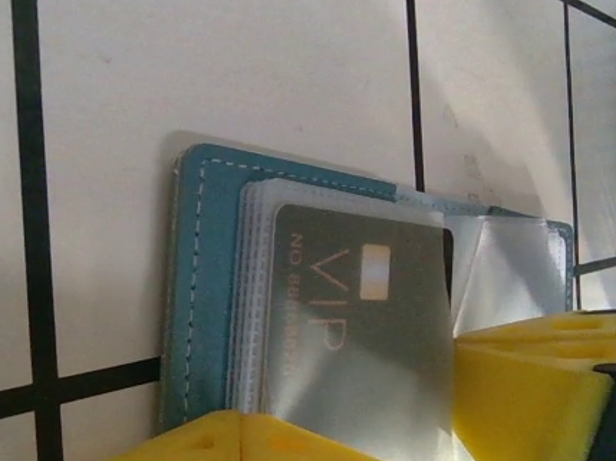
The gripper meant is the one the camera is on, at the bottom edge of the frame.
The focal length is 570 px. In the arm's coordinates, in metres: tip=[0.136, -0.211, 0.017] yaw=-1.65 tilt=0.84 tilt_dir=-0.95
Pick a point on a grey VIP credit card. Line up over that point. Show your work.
Grey VIP credit card: at (364, 318)
Going straight down, the gripper lands at: (199, 429)
Gap right in the picture ≈ 0.032 m
Gap up in the picture ≈ 0.019 m
Picture right, in the arm's axes = (cos(yaw), sin(yaw)) = (cos(-1.65), sin(-1.65)) = (-0.079, -0.997)
Picture up, in the arm's axes = (-sin(yaw), cos(yaw)) = (0.997, -0.079)
Move = gap right × picture right + gap up × picture up = 0.032 × (-0.079, -0.997) + 0.019 × (0.997, -0.079) = (0.016, -0.033) m
New position = tip + move = (0.136, -0.211) + (0.016, -0.033) = (0.152, -0.244) m
Distance to move = √(0.016² + (-0.033)²) = 0.037 m
Lined up before moving (within 0.02 m)? 0.037 ≥ 0.02, so no
